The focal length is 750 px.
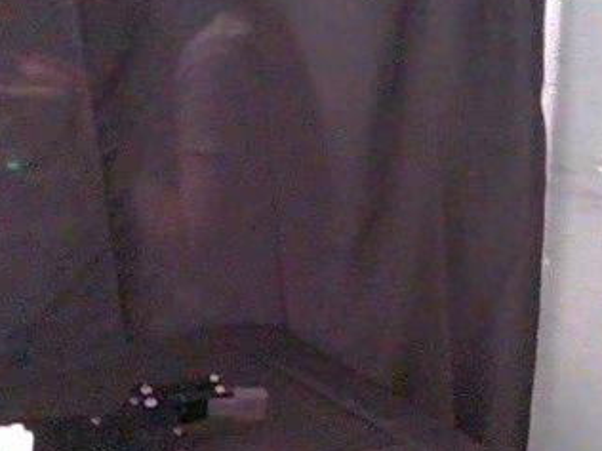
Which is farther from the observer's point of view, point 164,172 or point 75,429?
point 164,172

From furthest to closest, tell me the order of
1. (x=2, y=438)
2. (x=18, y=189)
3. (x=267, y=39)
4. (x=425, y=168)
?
(x=425, y=168)
(x=267, y=39)
(x=18, y=189)
(x=2, y=438)

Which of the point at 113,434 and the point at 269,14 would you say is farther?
the point at 269,14

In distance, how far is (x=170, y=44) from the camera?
0.75m

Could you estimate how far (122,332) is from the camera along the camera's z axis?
79.2 centimetres

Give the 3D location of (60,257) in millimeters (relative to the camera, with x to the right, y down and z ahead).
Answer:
(-242, 33, 749)

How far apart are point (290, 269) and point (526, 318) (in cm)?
29.1

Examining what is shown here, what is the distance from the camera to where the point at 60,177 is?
733 millimetres

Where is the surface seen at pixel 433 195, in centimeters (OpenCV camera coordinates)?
(15.0, -3.3, 86.3)

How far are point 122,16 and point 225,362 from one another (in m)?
0.35

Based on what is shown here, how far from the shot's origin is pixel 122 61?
2.420 feet

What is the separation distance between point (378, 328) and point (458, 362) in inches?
4.49

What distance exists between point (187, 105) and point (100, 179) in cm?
11.5

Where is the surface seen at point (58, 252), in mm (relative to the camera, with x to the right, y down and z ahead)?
(-243, 27, 748)

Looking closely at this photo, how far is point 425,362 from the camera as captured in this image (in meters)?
0.93

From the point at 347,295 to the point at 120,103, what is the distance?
1.088 ft

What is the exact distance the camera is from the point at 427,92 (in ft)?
2.73

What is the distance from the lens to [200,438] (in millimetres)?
606

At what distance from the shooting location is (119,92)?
2.429 feet

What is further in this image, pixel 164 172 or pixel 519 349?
pixel 519 349

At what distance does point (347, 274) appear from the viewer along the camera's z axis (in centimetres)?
86.6

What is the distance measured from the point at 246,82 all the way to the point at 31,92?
212mm

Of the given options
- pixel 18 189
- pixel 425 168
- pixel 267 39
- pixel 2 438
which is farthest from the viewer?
pixel 425 168
